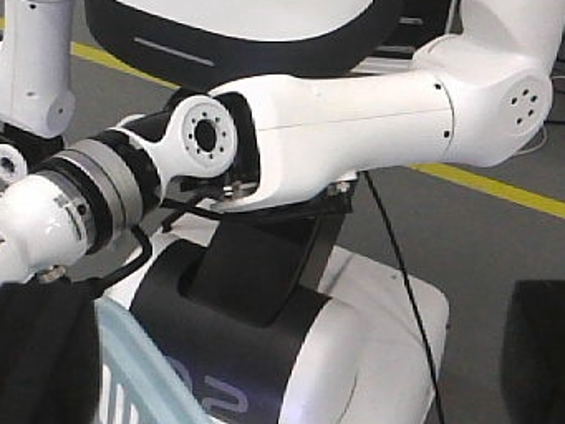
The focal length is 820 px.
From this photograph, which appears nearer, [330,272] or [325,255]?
[325,255]

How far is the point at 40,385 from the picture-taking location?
0.100 meters

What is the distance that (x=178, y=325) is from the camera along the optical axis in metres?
0.984

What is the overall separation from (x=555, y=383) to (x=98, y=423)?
475mm

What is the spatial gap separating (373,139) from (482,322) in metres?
1.116

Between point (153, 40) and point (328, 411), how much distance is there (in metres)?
0.506

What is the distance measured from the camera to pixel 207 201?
0.567 meters

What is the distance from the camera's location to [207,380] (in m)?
0.979

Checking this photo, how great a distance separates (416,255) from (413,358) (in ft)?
2.065

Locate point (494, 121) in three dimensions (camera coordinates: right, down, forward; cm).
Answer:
(15.8, -6.7, 60.0)

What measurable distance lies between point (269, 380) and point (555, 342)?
85.6cm

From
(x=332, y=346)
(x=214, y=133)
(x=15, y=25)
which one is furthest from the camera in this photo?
(x=332, y=346)

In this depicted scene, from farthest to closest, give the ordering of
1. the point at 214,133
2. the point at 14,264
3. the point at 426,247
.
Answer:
the point at 426,247 → the point at 214,133 → the point at 14,264

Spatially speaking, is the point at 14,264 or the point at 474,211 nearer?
the point at 14,264

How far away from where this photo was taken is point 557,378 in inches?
4.00

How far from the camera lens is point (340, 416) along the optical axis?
1.000 meters

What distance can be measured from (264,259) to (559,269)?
938 mm

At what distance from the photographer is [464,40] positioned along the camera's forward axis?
0.629m

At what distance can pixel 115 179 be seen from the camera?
463 millimetres

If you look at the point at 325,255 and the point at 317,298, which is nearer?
the point at 317,298

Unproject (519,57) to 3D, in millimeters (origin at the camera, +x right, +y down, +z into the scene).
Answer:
(178, -116, 601)

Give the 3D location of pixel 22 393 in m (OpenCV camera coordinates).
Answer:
(-0.030, 0.021, 0.098)

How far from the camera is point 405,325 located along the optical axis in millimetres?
1152
